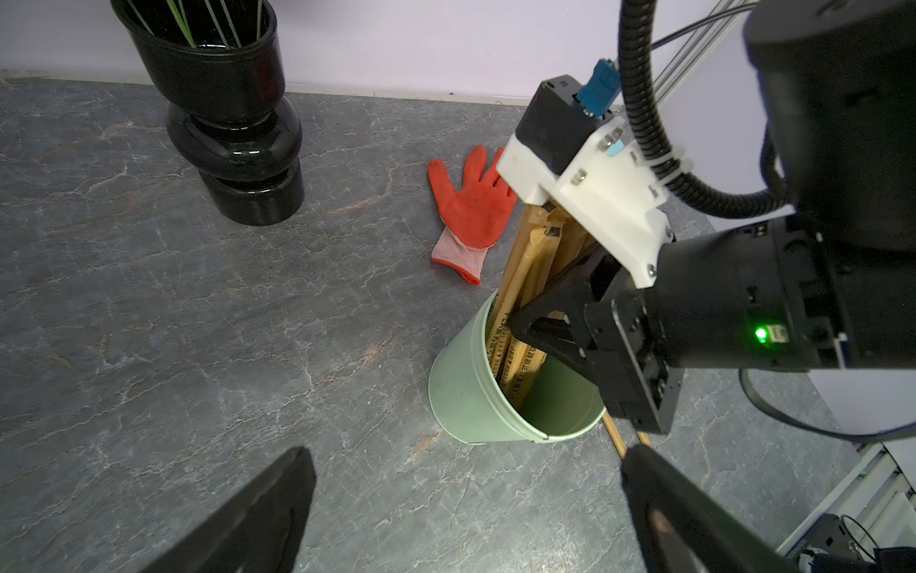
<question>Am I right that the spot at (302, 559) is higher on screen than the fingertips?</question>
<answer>no</answer>
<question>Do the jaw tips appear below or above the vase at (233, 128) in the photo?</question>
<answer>below</answer>
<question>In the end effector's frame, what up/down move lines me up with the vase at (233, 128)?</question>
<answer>up by 75 mm</answer>
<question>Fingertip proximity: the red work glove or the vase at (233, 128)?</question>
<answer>the vase</answer>
